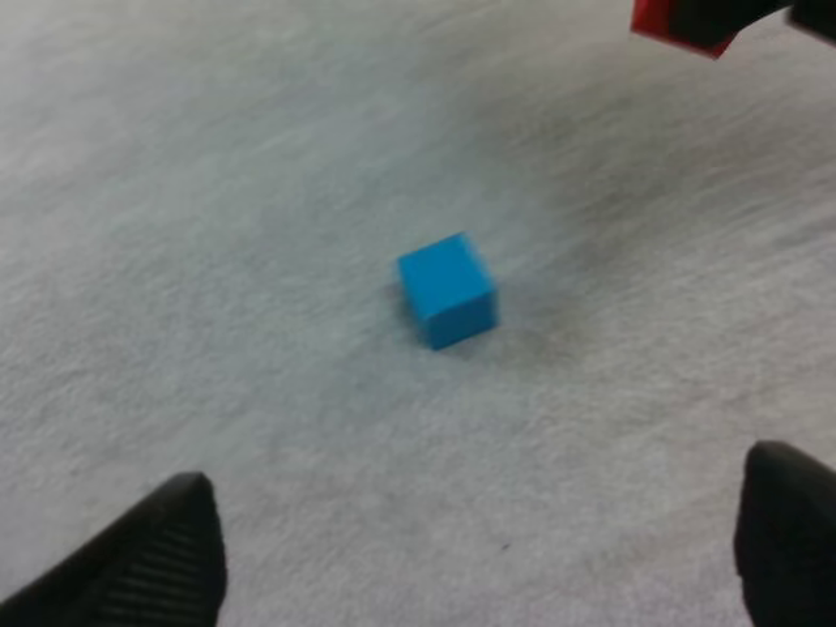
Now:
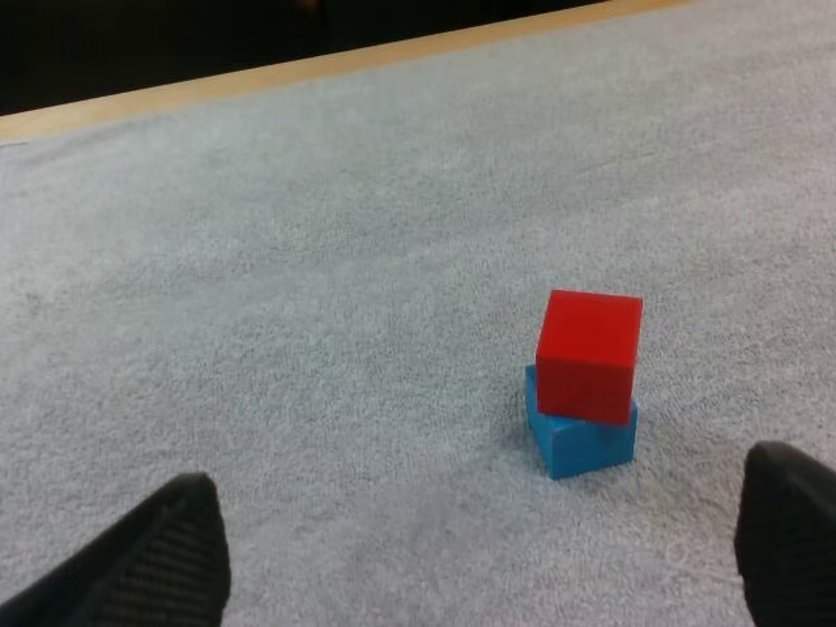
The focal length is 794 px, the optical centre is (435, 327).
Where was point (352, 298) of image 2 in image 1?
[224, 193]
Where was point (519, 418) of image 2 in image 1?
[398, 298]
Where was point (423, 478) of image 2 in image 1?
[321, 365]
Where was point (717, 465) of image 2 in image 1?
[568, 320]
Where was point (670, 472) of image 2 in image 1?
[530, 331]
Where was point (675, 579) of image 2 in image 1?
[539, 422]
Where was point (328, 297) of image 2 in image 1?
[200, 194]
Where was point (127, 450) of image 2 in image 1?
[37, 375]
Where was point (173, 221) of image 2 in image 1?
[19, 123]
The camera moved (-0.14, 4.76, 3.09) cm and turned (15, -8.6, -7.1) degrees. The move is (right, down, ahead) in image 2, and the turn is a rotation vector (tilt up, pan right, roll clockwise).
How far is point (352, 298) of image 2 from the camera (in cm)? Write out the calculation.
Same point in image 1: (224, 193)
Lens distortion: small
Without the rotation = (224, 193) rotated by (-15, 8.6, 7.1) degrees = (354, 386)
Disparity in y = 386 - 298 = 88 px
Pixels from centre = 386 - 327 = 59 px
Depth = (focal length · move down - pixels from centre · move ahead) / disparity = (794 · 4.76 - 59 · 3.09) / 88 = (3779.44 - 182.31) / 88 = 3597.13 / 88 = 40.9 cm
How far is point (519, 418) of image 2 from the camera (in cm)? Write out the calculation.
Same point in image 1: (398, 298)
Lens distortion: small
Without the rotation = (398, 298) rotated by (-15, 8.6, 7.1) degrees = (509, 512)
Disparity in y = 512 - 418 = 94 px
Pixels from centre = 512 - 327 = 185 px
Depth = (focal length · move down - pixels from centre · move ahead) / disparity = (794 · 4.76 - 185 · 3.09) / 94 = (3779.44 - 571.65) / 94 = 3207.79 / 94 = 34.1 cm
